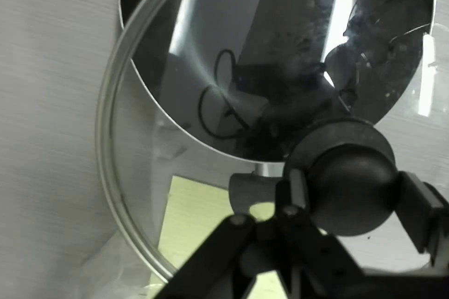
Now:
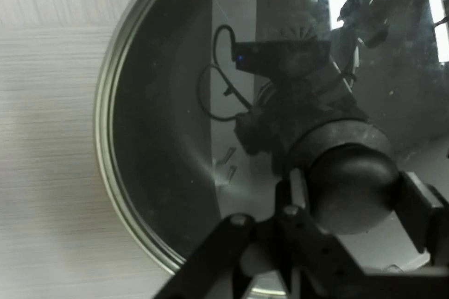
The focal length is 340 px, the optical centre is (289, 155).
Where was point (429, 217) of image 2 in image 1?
on the gripper
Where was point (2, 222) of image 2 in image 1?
[6, 46]
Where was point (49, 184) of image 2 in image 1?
[58, 23]
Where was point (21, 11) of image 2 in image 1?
out of view
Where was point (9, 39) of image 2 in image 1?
out of view
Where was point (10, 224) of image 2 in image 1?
[12, 49]
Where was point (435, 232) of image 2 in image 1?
on the gripper
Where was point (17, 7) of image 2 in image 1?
out of view
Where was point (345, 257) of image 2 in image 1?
on the gripper
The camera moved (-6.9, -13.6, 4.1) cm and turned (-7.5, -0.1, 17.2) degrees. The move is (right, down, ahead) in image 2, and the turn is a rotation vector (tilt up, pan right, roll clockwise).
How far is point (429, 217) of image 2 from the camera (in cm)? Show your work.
In image 1: it moves with the camera, so can't triangulate
Depth by eye ≈ 13.1 cm
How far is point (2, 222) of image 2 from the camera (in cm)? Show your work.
In image 1: (6, 46)
Lens distortion: small
Without the rotation = (6, 46) rotated by (7.5, 0.1, -17.2) degrees = (-30, 89)
Parallax in y = 89 - 222 = -133 px
Pixels from centre = 89 - 155 = -66 px
Depth = (focal length · move down - pixels from centre · move ahead) / parallax = (340 · (-13.6) - (-66) · 4.1) / (-133) = (-4624 - (-270.6)) / (-133) = -4353.4 / (-133) = 32.7 cm
